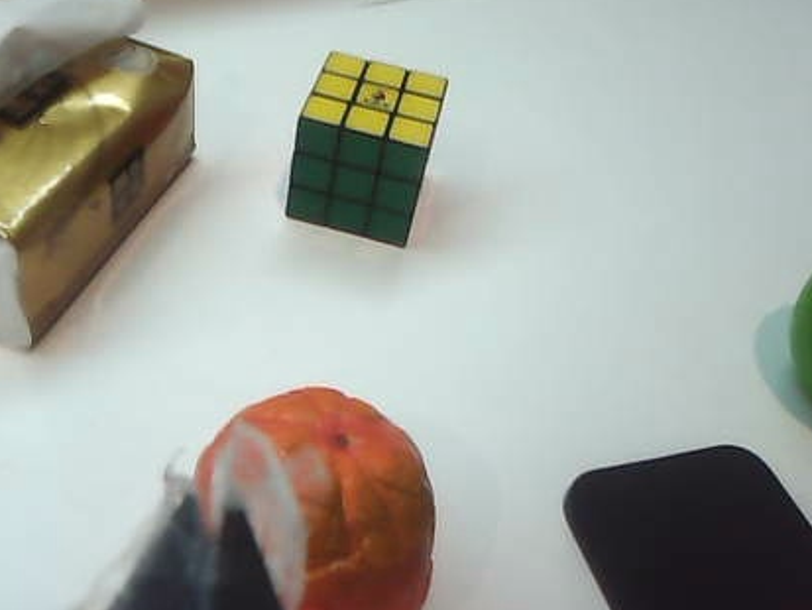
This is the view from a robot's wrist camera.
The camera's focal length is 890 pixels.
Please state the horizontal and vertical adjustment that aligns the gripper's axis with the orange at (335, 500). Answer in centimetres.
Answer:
1.9 cm to the right, 10.4 cm down
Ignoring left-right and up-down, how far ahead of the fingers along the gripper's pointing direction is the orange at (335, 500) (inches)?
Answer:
3.8 in
